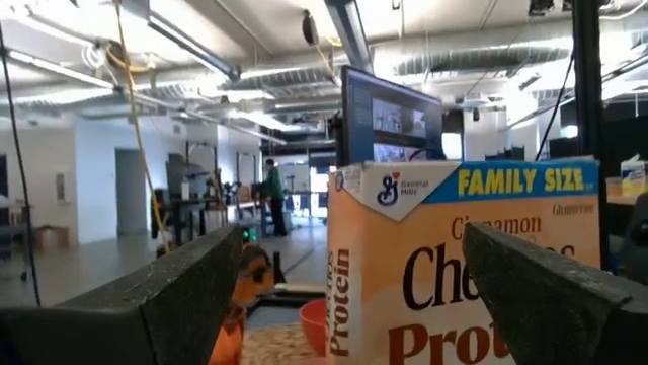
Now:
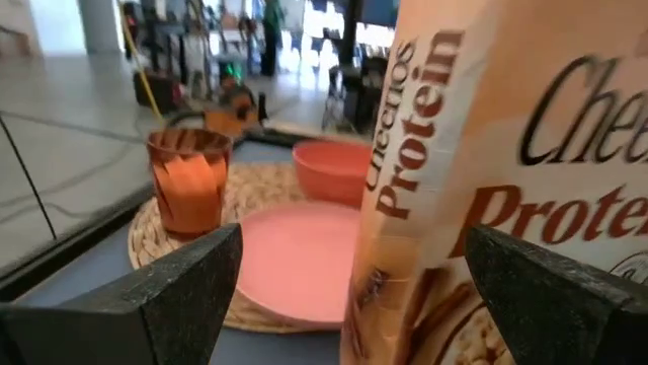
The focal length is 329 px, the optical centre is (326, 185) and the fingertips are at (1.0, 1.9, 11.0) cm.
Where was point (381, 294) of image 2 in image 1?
out of view
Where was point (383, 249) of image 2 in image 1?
out of view
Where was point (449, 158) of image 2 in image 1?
[359, 315]
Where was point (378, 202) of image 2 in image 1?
[330, 347]
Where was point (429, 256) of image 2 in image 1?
out of view
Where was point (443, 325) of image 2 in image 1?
out of view
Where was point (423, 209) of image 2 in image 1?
[355, 348]
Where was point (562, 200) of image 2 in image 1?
[460, 328]
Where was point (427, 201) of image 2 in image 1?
[356, 342]
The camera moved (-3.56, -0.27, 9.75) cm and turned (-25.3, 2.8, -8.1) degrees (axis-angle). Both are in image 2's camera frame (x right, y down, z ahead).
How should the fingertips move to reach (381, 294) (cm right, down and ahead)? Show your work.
Same point in image 1: out of view, so can't triangulate
Depth ≈ 13.9 cm
Right of the camera = (x - centre x) × depth / focal length = (381 - 326) × 13.9 / 329 = 2.3 cm
Down from the camera = (y - centre y) × depth / focal length = (294 - 185) × 13.9 / 329 = 4.6 cm
From the fingertips = (right, down, depth) - fingertips = (2.3, 4.6, 13.9) - (1.0, 1.9, 11.0) = (1.3, 2.7, 2.9) cm
Between the fingers? no
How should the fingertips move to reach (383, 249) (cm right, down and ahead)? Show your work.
Same point in image 1: out of view, so can't triangulate
Depth ≈ 13.1 cm
Right of the camera = (x - centre x) × depth / focal length = (383 - 326) × 13.1 / 329 = 2.3 cm
Down from the camera = (y - centre y) × depth / focal length = (249 - 185) × 13.1 / 329 = 2.5 cm
From the fingertips = (right, down, depth) - fingertips = (2.3, 2.5, 13.1) - (1.0, 1.9, 11.0) = (1.3, 0.6, 2.1) cm
Between the fingers? no
